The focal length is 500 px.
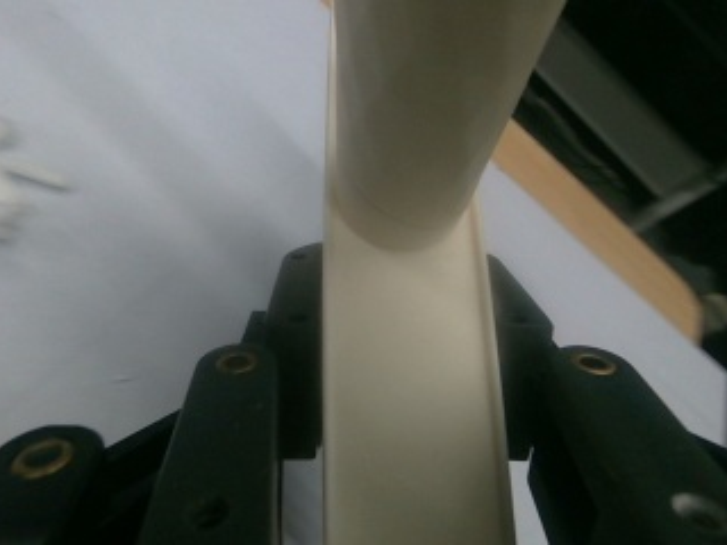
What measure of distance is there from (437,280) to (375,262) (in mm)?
11

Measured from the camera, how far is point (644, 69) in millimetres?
1335

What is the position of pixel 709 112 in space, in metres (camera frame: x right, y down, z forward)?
(0.904, -0.419, 1.312)

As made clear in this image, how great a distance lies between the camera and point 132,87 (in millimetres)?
209

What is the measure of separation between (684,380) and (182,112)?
323 millimetres

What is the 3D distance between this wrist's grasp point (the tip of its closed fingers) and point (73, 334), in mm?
108

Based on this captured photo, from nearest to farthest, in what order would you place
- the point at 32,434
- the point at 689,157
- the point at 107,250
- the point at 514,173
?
the point at 32,434 → the point at 107,250 → the point at 514,173 → the point at 689,157

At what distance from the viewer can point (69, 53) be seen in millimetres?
201

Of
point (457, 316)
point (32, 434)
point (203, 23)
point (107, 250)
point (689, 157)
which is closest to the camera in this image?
point (32, 434)

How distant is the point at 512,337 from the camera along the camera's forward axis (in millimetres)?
83

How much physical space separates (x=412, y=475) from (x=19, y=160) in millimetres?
179

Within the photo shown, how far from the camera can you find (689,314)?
14.82 inches

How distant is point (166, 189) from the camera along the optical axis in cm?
19.5

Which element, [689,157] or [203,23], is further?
[689,157]

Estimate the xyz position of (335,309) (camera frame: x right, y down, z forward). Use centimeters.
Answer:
(-0.5, 0.6, 8.3)

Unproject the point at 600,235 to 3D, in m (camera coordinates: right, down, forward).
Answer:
(0.175, -0.028, 0.369)

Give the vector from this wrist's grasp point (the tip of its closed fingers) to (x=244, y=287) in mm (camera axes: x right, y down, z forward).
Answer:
(-52, -1, 80)

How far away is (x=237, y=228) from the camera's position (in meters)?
0.20

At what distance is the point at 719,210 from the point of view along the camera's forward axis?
5.269ft

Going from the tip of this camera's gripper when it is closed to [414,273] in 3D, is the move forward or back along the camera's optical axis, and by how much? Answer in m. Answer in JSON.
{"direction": "back", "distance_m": 0.025}

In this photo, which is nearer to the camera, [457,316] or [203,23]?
[457,316]

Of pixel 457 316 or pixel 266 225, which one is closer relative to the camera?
pixel 457 316

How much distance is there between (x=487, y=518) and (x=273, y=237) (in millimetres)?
160

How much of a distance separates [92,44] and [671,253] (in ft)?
6.57

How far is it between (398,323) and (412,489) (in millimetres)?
26

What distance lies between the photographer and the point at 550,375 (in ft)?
0.23

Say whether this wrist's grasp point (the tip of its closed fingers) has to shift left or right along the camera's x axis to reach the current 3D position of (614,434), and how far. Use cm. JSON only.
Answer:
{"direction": "right", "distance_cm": 2.5}
